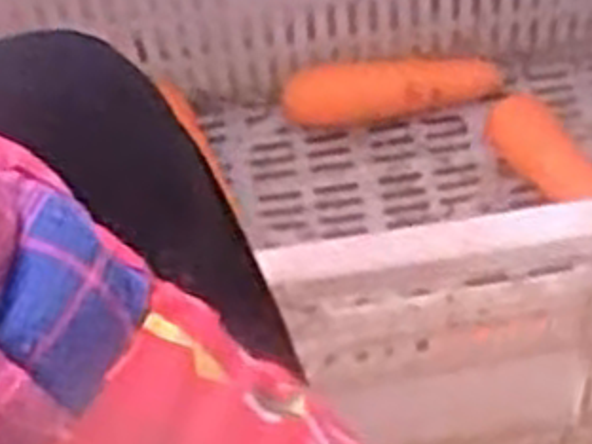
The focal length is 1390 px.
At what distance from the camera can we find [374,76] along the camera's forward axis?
36.93 inches

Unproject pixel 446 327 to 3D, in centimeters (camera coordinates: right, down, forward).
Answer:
(6.7, 4.7, 61.8)

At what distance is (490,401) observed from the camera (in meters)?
0.68

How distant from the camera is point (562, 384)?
0.68 m

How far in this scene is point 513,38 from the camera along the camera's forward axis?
3.123 ft

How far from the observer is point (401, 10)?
91.6cm

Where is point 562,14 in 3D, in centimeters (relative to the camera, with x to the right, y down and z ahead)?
(18.6, -14.5, 95.0)

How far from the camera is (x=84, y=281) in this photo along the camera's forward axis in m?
0.29

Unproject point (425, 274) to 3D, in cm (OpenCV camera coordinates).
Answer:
(5.3, 2.1, 56.0)

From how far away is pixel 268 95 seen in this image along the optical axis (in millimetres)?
939

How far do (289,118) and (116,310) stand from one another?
654 mm

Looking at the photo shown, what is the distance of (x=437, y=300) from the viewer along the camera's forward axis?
59.6 cm

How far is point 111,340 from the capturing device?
0.931 feet
